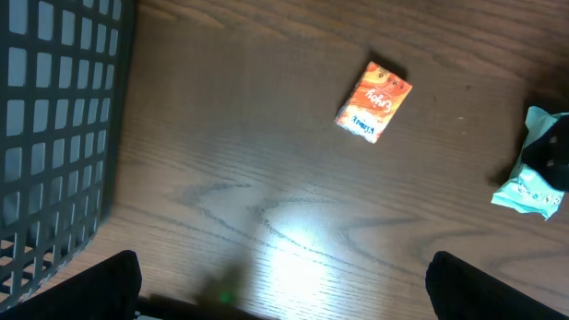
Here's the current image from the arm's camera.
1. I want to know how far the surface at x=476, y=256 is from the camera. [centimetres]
Maybe 37.6 centimetres.
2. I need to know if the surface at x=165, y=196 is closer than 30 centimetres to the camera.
no
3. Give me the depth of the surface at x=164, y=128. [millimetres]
It's about 380 millimetres away.
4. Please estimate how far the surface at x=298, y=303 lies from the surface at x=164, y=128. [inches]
Roughly 11.6 inches in a straight line.
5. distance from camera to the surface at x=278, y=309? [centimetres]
About 41.3 centimetres from the camera.
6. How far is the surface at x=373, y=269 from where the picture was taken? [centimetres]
Somewhere near 39.0 centimetres.
